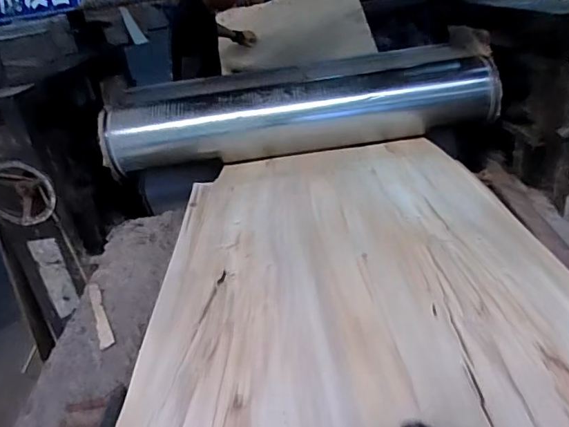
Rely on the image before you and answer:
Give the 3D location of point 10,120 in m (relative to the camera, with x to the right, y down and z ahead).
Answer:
(-0.623, -0.211, 1.062)

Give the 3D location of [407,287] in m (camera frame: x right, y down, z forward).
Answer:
(0.179, 0.108, 0.668)

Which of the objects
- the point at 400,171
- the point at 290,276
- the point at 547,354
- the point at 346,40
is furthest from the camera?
the point at 346,40

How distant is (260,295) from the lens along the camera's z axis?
70.9 centimetres

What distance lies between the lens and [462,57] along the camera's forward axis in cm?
129.3

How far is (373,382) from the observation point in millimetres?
514

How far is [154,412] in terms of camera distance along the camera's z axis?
546mm

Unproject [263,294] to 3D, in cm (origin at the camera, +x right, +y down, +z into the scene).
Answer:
(-3.2, 12.4, 70.9)

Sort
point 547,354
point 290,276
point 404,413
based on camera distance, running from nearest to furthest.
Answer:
point 404,413
point 547,354
point 290,276

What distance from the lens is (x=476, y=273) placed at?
2.242 feet

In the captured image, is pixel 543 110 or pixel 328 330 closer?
pixel 328 330

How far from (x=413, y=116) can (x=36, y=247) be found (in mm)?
1075

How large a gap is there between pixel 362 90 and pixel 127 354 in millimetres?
867

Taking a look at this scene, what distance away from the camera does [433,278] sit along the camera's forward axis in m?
0.677

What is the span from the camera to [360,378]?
0.521 m

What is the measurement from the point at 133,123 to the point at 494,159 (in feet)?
3.750

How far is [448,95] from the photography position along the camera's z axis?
1.247 meters

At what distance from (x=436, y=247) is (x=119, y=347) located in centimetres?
63.1

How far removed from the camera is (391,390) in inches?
19.63

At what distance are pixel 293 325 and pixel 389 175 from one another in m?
0.556

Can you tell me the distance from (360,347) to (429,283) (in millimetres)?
165

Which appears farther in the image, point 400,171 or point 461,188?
point 400,171

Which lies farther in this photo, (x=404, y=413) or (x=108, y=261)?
(x=108, y=261)
